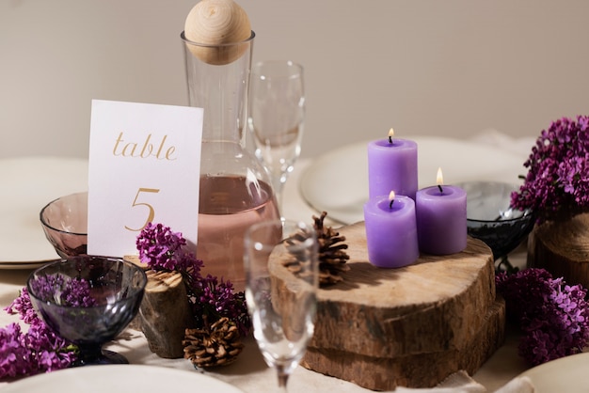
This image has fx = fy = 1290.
Could you tell me how far apart the tree stump slice near (x=406, y=317) and the dark purple goblet near (x=103, y=296) really are? 0.29 m
Range to the glass carafe near (x=226, y=157)? 1.29 m
Checking: how far is the spot at (x=268, y=104) from my camera right now? 1.30 m
distance camera the white table number card near (x=142, y=173) 1.26 m
